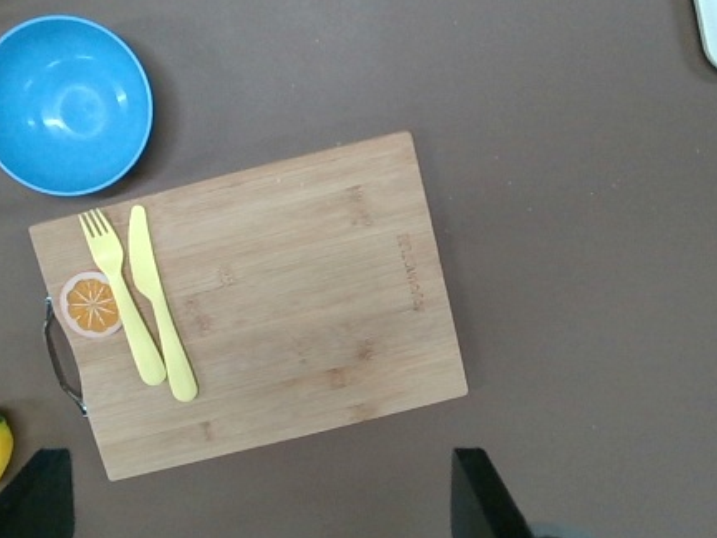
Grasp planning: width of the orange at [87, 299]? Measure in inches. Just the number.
1.9
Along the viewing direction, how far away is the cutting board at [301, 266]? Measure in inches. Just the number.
21.4
